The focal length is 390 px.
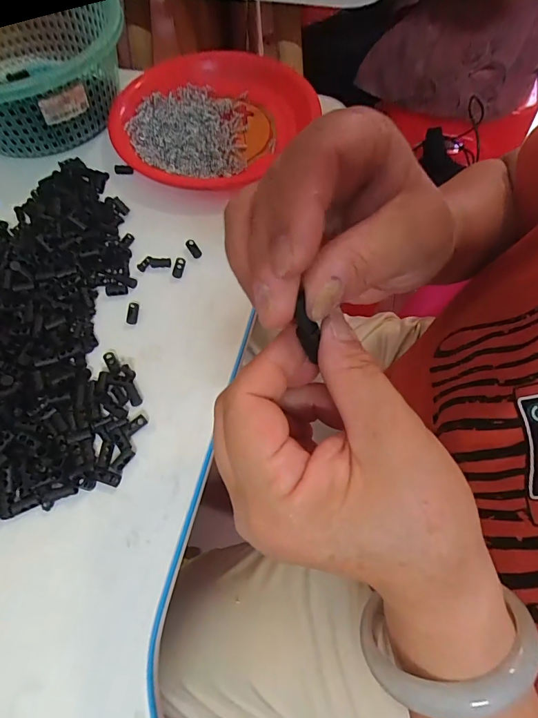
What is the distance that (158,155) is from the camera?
0.42 meters

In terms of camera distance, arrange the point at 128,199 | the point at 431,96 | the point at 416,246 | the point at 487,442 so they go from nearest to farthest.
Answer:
the point at 416,246, the point at 487,442, the point at 128,199, the point at 431,96

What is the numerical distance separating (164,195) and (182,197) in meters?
0.02

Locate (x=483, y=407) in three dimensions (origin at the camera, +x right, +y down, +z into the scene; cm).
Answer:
(13.0, 2.9, 23.7)

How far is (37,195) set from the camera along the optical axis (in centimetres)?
41.1

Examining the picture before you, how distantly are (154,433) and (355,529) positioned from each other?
212 mm

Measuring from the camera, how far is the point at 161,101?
1.568ft

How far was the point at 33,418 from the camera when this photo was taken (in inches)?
11.70

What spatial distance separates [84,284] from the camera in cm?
35.4

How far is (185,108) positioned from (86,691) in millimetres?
545

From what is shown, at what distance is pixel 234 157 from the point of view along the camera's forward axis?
1.422 feet

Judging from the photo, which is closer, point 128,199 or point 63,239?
point 63,239

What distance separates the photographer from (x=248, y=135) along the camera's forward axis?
0.45m

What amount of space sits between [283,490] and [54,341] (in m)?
0.28

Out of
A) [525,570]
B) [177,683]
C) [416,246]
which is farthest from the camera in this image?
[177,683]

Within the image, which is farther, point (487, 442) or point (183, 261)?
point (183, 261)

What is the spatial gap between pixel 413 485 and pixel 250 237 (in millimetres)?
104

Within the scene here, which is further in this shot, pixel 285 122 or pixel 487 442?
pixel 285 122

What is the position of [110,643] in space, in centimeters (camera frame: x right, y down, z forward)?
(-9.9, 17.8, 24.5)

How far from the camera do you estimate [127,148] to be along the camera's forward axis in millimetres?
420

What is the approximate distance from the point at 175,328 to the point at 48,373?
0.350ft

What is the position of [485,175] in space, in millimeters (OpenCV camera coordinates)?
(167, -141, 302)

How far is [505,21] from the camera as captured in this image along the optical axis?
698mm
